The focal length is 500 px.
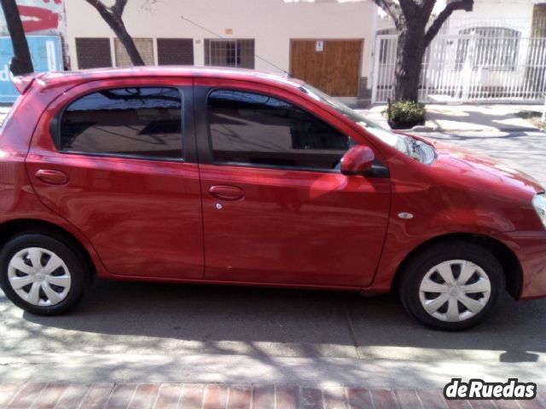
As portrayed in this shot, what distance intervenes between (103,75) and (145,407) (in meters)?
2.33

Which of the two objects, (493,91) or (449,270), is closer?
(449,270)

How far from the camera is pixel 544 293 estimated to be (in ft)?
11.5

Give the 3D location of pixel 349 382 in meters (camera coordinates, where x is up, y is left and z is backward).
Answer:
(-0.98, -0.42, -2.78)

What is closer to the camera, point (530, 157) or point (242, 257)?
point (242, 257)

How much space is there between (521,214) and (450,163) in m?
0.60

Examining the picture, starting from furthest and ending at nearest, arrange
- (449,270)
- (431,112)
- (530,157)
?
(431,112) > (530,157) > (449,270)

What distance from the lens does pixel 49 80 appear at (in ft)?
12.1

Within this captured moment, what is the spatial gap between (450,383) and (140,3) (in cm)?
1716

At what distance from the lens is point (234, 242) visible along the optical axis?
3535 mm

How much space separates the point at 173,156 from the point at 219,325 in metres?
1.28

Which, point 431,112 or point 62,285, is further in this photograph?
point 431,112

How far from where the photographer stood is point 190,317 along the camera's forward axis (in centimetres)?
384

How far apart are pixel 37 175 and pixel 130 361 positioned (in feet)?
4.87

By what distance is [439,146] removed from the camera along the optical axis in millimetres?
4234

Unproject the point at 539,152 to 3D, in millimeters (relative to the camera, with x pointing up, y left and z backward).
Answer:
(1052, -5347, -10109)

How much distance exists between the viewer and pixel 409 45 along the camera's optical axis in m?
12.5

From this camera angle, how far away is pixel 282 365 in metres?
3.00

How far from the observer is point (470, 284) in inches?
137

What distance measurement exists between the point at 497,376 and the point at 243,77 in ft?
8.19

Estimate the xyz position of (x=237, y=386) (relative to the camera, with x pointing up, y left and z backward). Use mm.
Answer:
(-973, 189, -2693)

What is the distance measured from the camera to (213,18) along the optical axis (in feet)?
56.0

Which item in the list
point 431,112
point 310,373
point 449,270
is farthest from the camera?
point 431,112
